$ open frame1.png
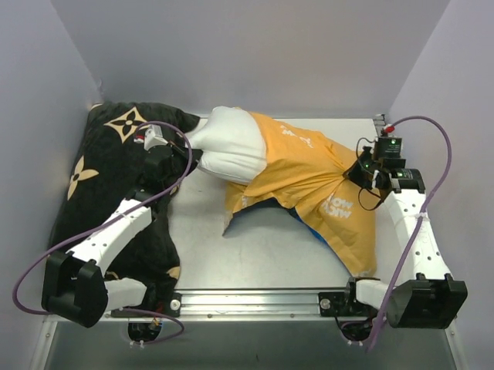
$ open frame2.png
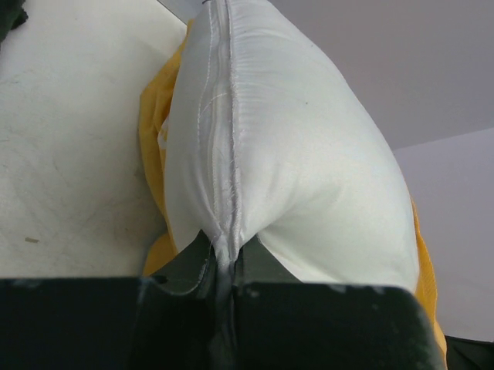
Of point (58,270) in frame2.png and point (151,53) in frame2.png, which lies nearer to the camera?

point (58,270) in frame2.png

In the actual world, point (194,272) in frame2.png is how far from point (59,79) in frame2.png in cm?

around 31.8 centimetres

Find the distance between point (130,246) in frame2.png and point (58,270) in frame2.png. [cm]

around 7.5 centimetres

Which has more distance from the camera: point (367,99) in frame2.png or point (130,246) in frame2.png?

point (367,99) in frame2.png

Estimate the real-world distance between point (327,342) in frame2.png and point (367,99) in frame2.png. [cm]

around 69.9 centimetres

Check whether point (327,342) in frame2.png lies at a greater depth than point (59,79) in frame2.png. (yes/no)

no

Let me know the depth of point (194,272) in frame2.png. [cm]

around 8.0 centimetres

